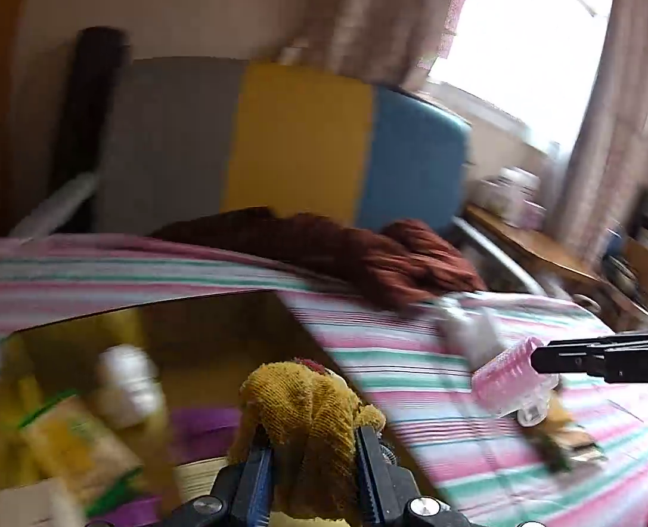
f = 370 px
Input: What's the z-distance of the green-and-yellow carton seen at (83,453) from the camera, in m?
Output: 0.190 m
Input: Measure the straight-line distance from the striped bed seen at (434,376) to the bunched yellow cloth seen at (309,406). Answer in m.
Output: 0.342 m
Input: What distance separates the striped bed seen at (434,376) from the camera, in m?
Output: 0.407 m
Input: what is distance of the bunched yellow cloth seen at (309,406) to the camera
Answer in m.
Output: 0.105 m
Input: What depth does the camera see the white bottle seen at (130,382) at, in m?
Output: 0.254 m
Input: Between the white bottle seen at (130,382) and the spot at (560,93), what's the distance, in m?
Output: 2.164 m
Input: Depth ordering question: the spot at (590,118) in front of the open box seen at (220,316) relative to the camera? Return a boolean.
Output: false
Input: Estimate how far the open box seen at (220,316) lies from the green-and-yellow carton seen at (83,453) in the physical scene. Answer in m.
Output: 0.199 m
